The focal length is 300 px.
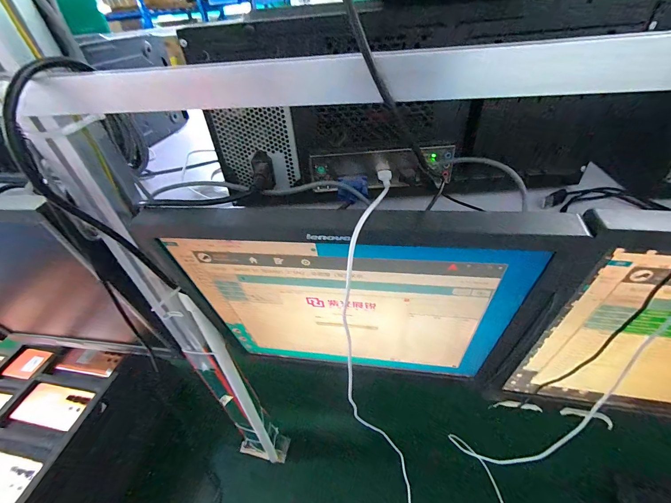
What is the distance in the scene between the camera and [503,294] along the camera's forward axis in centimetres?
27.2

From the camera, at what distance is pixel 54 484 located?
56.6 centimetres

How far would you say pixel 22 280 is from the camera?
3.426 ft

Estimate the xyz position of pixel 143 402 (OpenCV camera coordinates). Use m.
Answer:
(-0.451, 0.356, 0.707)

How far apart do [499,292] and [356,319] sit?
0.498ft

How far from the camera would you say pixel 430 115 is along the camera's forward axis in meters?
0.30

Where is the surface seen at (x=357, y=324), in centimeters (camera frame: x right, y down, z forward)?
(2.6, 8.6, 35.4)

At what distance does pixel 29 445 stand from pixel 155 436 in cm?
22.5

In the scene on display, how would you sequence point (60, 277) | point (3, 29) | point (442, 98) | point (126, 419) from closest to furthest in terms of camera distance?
point (442, 98) → point (3, 29) → point (126, 419) → point (60, 277)

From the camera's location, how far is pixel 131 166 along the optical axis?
0.33 meters

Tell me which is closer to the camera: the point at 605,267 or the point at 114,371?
the point at 605,267

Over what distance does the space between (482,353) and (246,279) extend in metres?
0.29

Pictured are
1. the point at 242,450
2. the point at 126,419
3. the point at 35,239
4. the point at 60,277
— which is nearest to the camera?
the point at 126,419

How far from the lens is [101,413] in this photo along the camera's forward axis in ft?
2.12

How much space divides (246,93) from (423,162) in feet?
0.66

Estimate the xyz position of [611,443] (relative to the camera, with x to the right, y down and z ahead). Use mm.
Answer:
(576, 402, 627)

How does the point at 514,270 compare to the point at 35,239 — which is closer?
the point at 514,270

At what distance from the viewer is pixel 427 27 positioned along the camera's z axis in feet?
0.84

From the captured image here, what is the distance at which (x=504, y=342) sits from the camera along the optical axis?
33.1 centimetres

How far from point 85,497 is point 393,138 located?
0.87m

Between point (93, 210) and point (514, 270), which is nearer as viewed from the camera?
point (514, 270)

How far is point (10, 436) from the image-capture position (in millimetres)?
635

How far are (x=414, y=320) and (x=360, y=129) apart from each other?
8.35 inches
